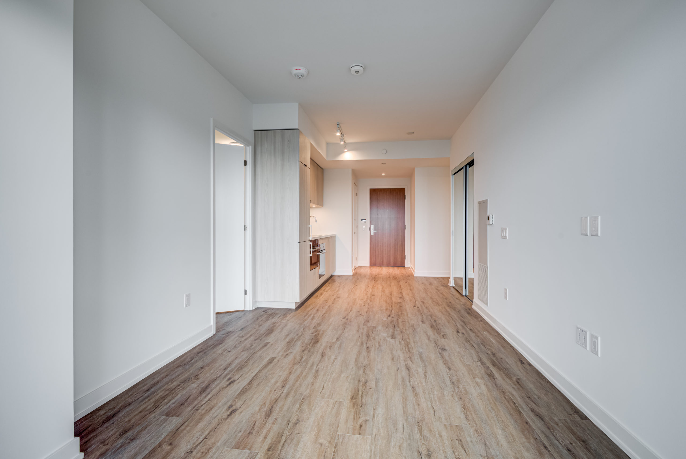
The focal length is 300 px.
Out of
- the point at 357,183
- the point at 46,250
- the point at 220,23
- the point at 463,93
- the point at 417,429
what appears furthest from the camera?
the point at 357,183

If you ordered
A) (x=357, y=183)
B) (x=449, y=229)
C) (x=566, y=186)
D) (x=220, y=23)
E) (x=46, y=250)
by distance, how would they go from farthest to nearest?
(x=357, y=183) → (x=449, y=229) → (x=220, y=23) → (x=566, y=186) → (x=46, y=250)

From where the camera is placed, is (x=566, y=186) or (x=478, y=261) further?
(x=478, y=261)

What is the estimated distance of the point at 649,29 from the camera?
1.33 meters

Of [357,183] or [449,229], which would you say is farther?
[357,183]

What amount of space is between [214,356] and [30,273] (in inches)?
60.3

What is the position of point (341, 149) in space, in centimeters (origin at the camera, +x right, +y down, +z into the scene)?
(-2, -149, 562)

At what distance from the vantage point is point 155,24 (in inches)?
87.7

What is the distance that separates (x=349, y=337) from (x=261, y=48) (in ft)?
9.01

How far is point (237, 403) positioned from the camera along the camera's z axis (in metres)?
1.81

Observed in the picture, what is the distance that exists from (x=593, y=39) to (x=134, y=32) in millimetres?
2841

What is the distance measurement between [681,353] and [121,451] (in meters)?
2.43

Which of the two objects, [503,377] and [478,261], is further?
[478,261]

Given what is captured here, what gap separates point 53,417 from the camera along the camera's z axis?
1307 mm

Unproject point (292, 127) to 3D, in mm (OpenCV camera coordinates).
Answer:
(-646, -1294, 3832)

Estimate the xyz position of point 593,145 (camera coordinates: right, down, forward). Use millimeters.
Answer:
(1387, -463, 1670)

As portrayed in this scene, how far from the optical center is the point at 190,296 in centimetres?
263

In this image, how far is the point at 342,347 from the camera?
8.74ft

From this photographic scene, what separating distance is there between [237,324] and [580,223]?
124 inches

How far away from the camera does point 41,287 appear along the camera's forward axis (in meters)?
1.28

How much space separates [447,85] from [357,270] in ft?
15.6

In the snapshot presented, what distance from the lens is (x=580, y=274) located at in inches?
69.9

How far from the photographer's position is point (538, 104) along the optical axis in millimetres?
2246
